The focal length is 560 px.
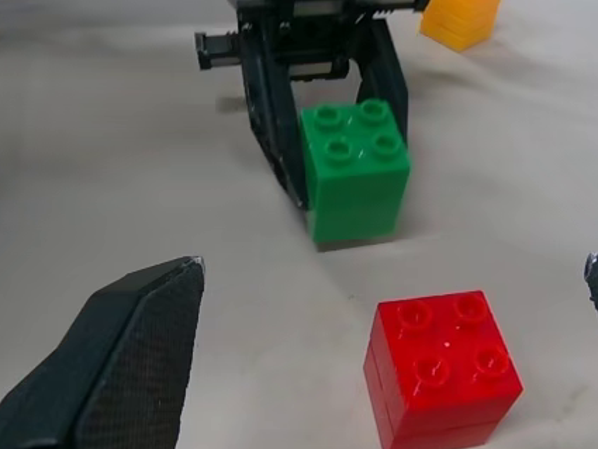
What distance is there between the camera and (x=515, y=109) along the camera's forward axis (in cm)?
26.3

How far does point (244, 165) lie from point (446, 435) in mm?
131

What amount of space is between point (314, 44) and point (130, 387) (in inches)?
6.93

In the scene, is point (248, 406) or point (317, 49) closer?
point (248, 406)

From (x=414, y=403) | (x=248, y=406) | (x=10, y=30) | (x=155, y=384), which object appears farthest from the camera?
(x=10, y=30)

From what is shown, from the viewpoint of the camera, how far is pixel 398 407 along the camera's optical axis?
132 millimetres

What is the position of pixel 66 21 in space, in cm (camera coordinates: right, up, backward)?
(-12.1, 10.6, -29.8)

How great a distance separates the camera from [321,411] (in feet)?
0.53

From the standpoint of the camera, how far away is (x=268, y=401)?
0.17m

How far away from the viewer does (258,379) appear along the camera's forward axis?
6.65 inches

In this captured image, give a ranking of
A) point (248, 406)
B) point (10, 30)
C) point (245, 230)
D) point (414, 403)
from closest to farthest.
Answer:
point (414, 403), point (248, 406), point (245, 230), point (10, 30)

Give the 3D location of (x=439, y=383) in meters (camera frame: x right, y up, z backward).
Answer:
(0.033, -0.037, -0.128)

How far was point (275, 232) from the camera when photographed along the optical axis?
207mm

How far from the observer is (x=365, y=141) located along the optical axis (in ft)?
0.58

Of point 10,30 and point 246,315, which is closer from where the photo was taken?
point 246,315

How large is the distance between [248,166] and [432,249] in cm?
8.1

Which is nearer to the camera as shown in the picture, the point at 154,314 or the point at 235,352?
the point at 154,314

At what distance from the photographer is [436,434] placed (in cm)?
14.1

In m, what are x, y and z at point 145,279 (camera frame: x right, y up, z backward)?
(-0.022, -0.008, -0.083)

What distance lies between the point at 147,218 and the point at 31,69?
0.383 feet

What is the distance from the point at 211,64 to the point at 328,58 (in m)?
0.05

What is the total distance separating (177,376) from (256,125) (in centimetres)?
12.8

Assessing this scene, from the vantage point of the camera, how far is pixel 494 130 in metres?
0.25
